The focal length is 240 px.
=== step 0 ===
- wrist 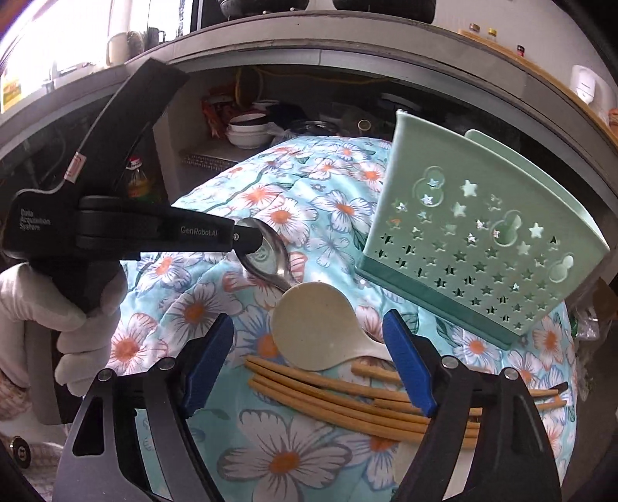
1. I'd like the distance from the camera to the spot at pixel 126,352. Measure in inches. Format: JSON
{"value_in": 5}
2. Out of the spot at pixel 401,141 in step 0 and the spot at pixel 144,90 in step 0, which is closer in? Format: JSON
{"value": "spot at pixel 144,90 in step 0"}
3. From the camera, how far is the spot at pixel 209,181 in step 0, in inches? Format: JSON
{"value_in": 13}
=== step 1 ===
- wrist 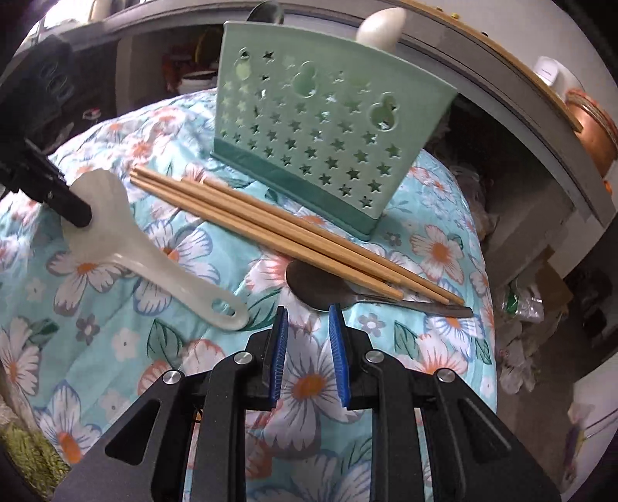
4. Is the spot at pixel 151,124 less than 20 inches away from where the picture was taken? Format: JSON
{"value": true}
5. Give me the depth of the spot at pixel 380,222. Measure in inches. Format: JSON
{"value_in": 9}
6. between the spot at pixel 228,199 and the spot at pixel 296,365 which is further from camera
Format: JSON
{"value": "spot at pixel 228,199"}
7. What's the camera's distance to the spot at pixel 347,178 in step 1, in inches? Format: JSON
{"value_in": 7}
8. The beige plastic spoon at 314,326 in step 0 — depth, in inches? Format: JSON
{"value_in": 6}
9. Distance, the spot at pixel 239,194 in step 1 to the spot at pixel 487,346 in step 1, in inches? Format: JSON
{"value_in": 10}
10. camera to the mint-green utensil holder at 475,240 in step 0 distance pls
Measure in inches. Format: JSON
{"value_in": 5}
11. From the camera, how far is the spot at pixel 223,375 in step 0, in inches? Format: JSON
{"value_in": 5}
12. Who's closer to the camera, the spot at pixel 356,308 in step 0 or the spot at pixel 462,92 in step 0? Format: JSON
{"value": "spot at pixel 356,308 in step 0"}
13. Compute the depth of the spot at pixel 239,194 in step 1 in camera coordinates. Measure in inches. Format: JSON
{"value_in": 7}
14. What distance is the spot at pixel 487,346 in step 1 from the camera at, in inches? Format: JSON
{"value_in": 6}
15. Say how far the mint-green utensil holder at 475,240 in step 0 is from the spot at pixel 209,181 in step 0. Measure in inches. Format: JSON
{"value_in": 13}
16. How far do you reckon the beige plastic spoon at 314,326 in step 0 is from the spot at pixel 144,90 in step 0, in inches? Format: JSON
{"value_in": 7}
